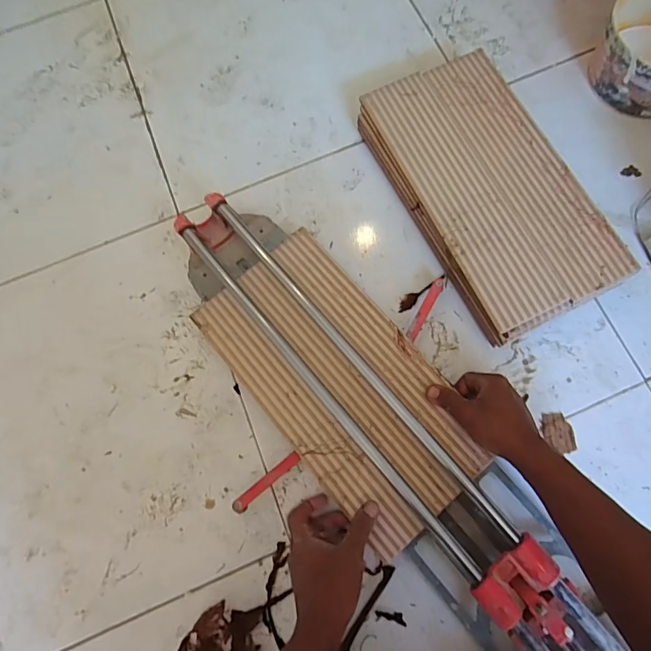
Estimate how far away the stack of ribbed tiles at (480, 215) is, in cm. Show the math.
Endpoints: (418, 71), (570, 309)
True size: about 39.7 cm
Size in the image = sqrt((570 - 418)^2 + (309 - 71)^2) = 282 px
Focal length: about 440 px
Depth = focal length * true size / size in the image = 440 * 39.7 / 282 = 61.9 cm
